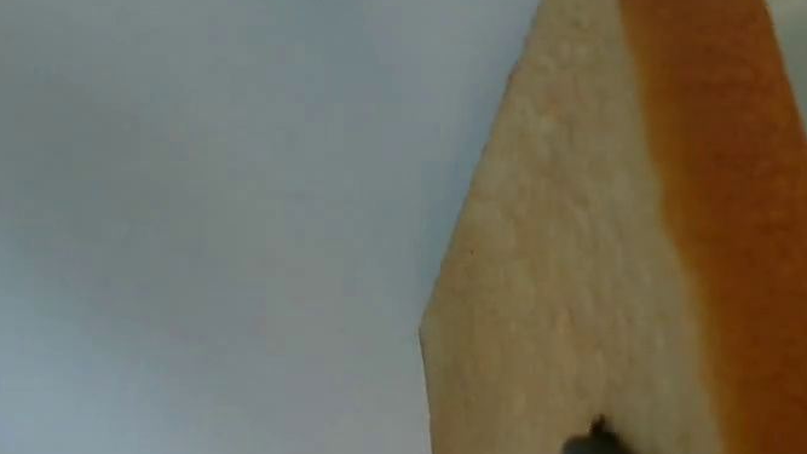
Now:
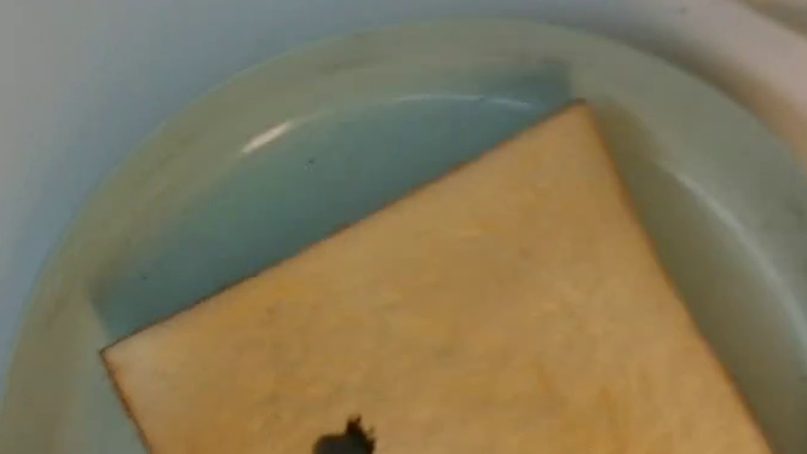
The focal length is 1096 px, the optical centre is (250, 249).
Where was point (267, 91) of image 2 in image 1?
hidden
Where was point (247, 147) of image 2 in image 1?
hidden
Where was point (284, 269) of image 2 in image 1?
hidden
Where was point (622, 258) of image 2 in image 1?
out of view
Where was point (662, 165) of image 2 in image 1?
out of view
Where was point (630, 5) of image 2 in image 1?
out of view
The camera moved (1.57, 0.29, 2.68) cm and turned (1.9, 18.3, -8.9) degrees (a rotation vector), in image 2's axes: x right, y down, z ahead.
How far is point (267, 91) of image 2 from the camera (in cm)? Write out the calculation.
Same point in image 1: hidden, so can't triangulate
Depth by eye ≈ 25.8 cm
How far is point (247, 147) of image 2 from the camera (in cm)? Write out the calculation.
Same point in image 1: hidden, so can't triangulate
Depth by eye ≈ 25.8 cm
